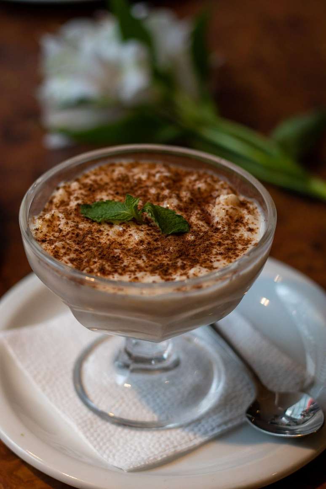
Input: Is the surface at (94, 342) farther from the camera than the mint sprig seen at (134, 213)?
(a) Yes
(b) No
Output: a
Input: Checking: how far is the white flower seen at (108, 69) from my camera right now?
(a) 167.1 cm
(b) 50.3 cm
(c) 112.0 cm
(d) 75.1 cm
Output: b
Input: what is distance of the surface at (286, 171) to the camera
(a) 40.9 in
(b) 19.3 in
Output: b
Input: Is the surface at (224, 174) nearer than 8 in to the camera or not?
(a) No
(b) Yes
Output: a
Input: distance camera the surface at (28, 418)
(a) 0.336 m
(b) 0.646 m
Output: a
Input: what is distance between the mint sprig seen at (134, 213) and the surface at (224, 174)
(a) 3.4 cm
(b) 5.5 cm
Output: b
